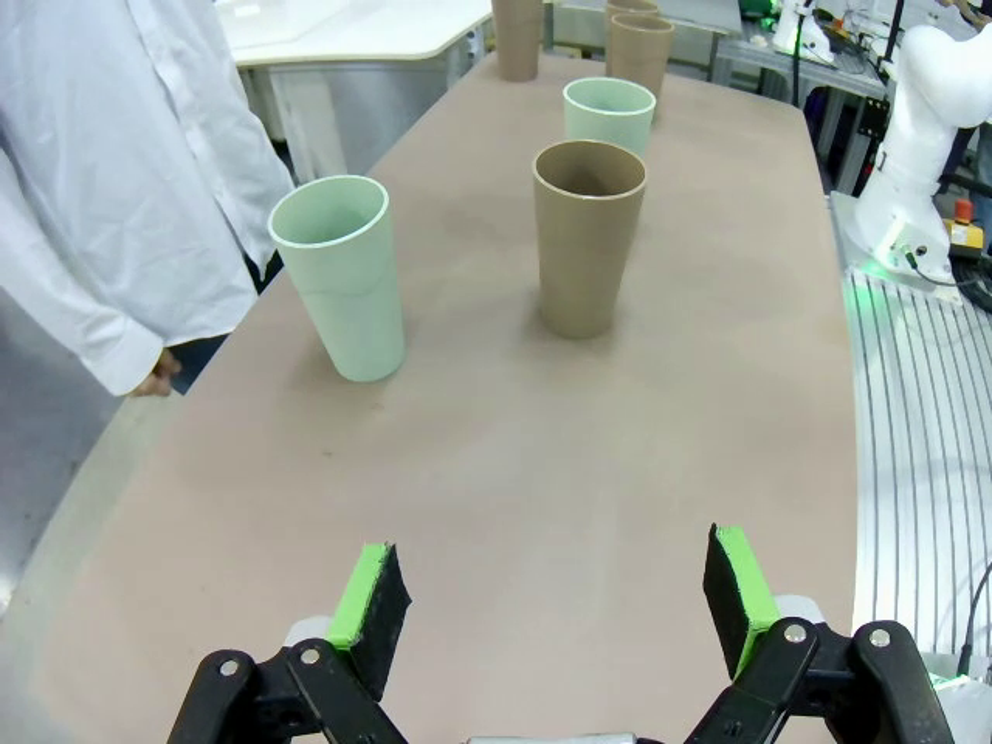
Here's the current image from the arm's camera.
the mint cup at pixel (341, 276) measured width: 0.08 metres
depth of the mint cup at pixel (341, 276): 0.38 metres
